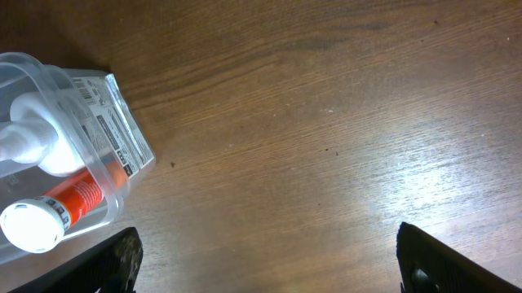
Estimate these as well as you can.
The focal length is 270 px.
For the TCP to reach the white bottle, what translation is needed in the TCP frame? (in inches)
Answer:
left 5.6, up 0.1, forward 3.1
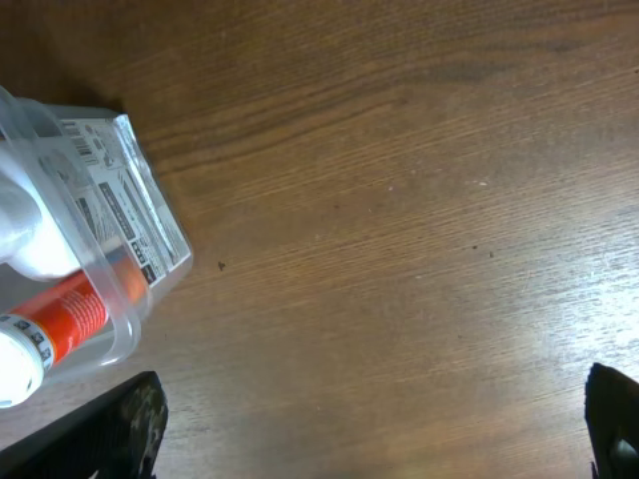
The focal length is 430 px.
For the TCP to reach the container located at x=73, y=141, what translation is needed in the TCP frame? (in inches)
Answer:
left 5.3, up 1.1, forward 5.1
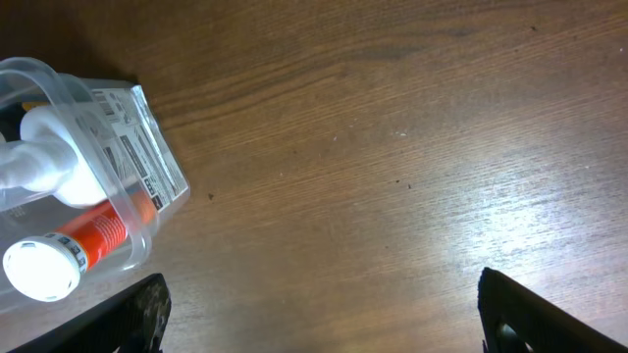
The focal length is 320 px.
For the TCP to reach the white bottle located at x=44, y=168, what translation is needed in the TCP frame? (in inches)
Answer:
left 5.5, up 0.3, forward 3.1
